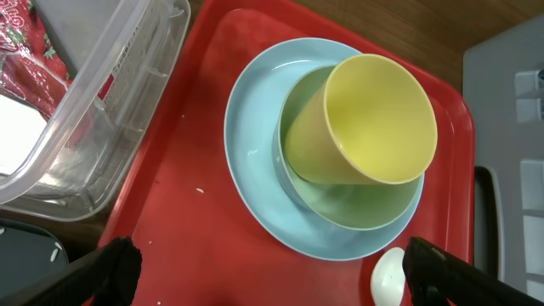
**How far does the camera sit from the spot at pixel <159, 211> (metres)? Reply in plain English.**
From where the picture was taken, the spot at pixel <159, 211> is about 0.188 meters away.

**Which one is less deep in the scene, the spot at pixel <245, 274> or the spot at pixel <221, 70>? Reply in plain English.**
Of the spot at pixel <245, 274> and the spot at pixel <221, 70>, the lower depth value goes to the spot at pixel <245, 274>.

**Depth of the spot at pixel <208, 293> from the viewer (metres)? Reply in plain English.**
The spot at pixel <208, 293> appears at a camera distance of 0.187 meters.

